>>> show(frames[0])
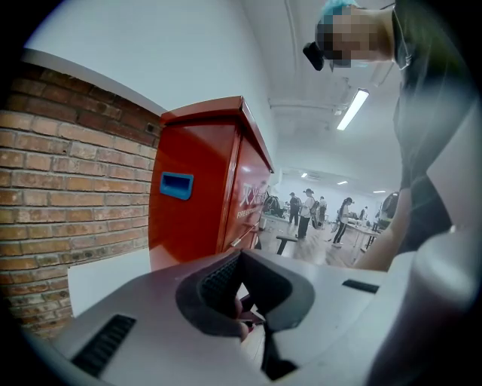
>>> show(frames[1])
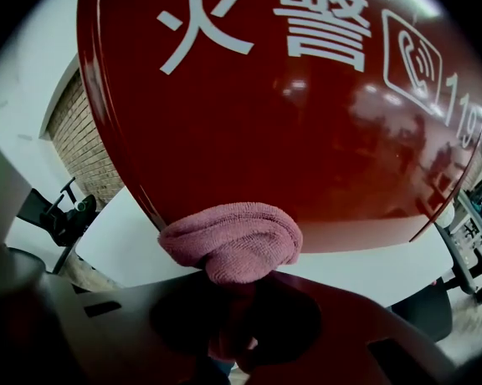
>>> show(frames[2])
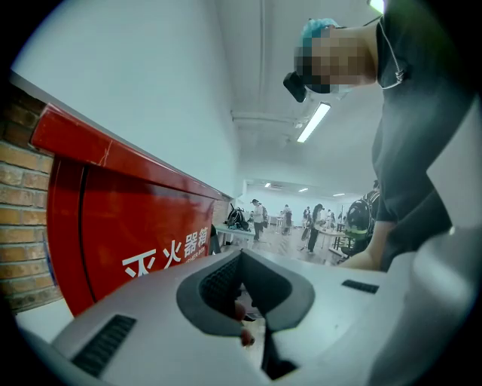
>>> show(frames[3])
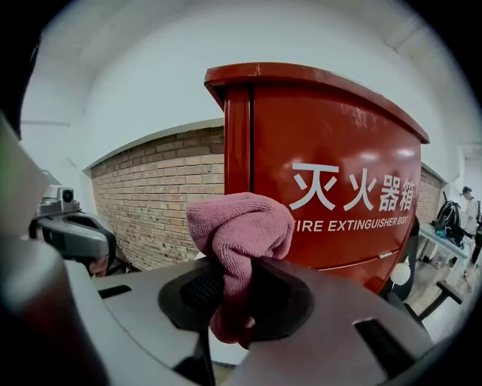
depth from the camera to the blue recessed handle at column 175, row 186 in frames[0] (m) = 0.17
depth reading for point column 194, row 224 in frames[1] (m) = 0.09
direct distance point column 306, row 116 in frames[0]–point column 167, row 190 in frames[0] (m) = 2.94
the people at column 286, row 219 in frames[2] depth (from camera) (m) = 3.66
